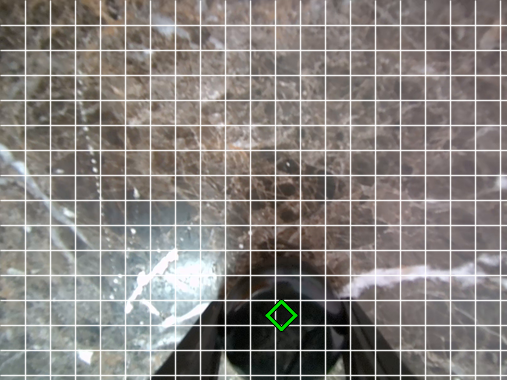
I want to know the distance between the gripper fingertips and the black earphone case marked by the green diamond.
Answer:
~0.7 inches
